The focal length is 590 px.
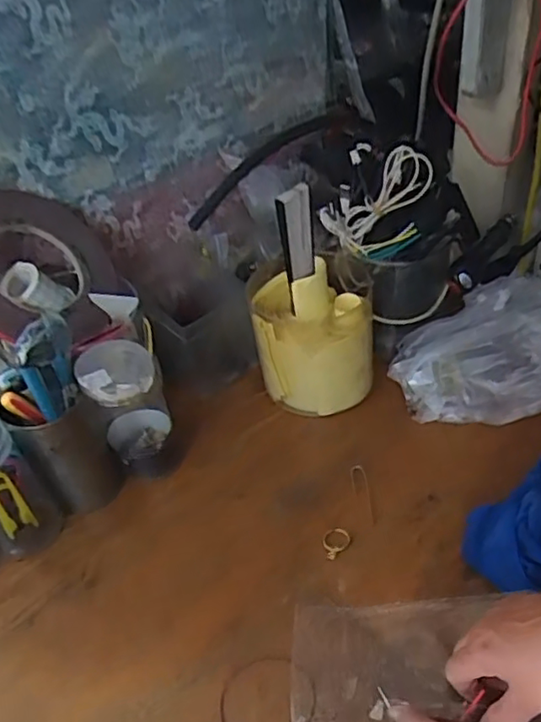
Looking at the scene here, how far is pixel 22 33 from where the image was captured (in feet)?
2.028

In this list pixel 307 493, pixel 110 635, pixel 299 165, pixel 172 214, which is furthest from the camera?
pixel 299 165

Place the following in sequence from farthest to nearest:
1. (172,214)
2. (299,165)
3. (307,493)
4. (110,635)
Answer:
(299,165) → (172,214) → (307,493) → (110,635)

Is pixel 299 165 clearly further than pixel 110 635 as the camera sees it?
Yes

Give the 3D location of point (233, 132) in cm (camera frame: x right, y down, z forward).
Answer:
(-2.7, -22.6, 75.6)

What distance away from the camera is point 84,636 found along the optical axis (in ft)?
1.578

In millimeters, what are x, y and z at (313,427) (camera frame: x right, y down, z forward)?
(51, 81, 647)

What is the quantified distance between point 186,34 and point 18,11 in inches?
6.00

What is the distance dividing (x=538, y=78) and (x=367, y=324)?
292 millimetres

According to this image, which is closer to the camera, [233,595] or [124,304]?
[233,595]

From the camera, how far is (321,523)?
54.1 cm

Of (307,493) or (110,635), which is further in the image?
(307,493)

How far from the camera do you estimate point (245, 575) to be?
1.664 feet

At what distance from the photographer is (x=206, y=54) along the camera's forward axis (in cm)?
71.0

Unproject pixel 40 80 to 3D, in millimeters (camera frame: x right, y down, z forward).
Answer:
(-182, -215, 634)

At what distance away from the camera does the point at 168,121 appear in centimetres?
71.7

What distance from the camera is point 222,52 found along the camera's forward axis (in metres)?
0.726

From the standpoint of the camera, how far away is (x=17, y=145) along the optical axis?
2.099 feet

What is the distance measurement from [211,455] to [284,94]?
16.87 inches

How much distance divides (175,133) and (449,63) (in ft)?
0.936

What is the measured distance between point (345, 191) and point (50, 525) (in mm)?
438

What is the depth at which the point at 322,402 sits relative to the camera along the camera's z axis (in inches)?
25.02

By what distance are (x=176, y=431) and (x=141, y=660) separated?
0.239 m
